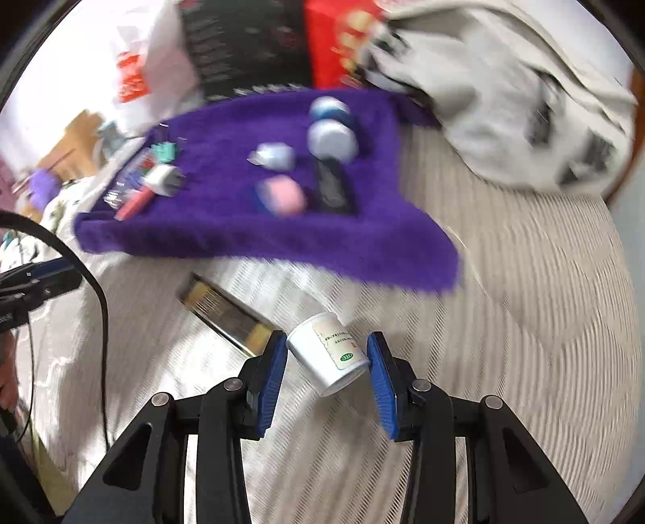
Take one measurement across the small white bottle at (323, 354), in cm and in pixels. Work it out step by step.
Physical span ≈ 2.6 cm
Edge pixels: (304, 367), (351, 335)
Span in the image = √((351 - 304)² + (367 - 335)²) = 57 px
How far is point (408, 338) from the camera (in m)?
0.133
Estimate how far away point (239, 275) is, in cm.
16.3
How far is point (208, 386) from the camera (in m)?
0.128
